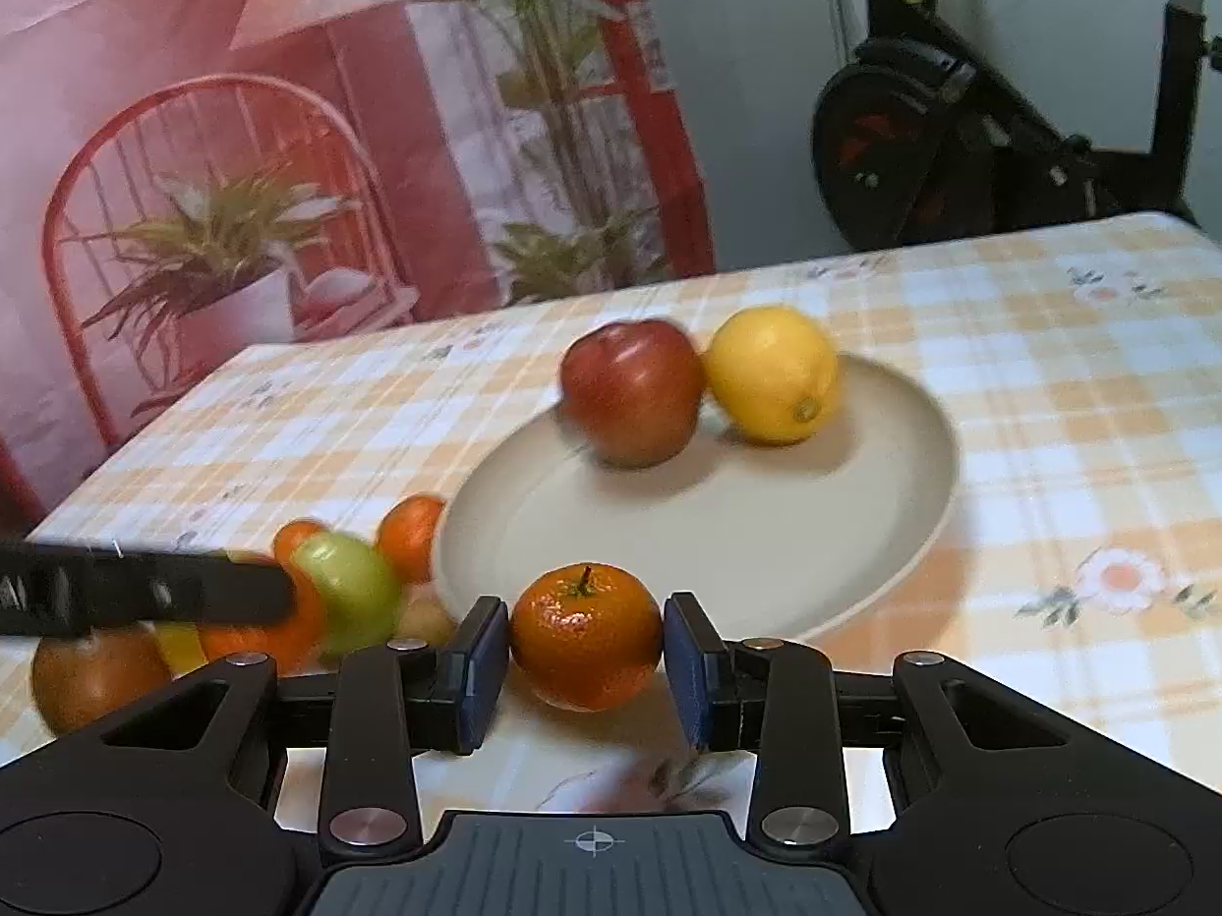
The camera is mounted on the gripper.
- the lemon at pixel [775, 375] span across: 0.051 metres
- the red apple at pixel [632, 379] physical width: 0.057 metres
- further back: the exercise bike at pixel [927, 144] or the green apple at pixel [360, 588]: The exercise bike
